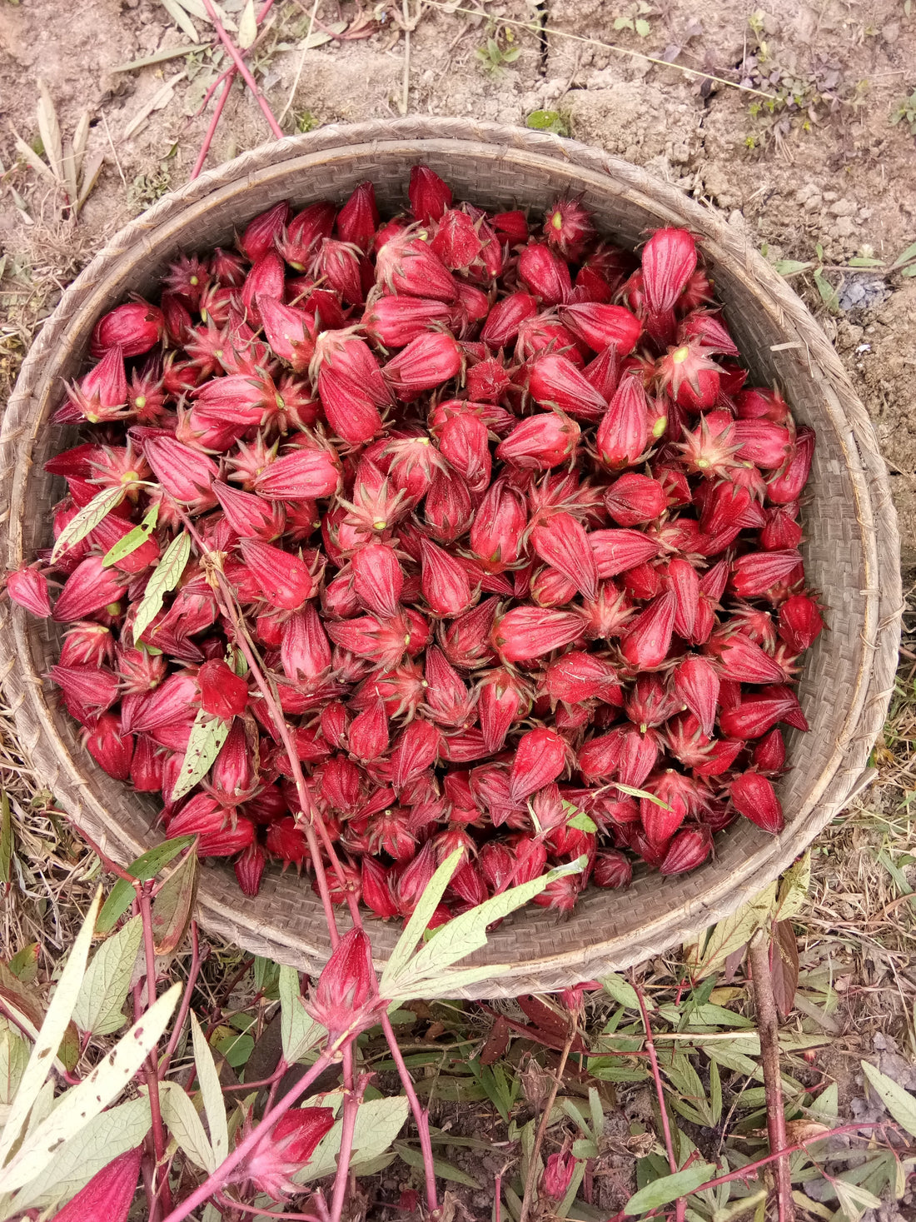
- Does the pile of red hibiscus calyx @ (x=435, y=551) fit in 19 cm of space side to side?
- No.
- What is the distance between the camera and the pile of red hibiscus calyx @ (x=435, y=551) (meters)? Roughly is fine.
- 0.66 m.
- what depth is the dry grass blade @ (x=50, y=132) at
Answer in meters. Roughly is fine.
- 0.84 m.
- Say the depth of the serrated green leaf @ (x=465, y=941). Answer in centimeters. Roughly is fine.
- 49 cm.
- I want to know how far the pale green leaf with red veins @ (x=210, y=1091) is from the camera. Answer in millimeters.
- 540 mm.
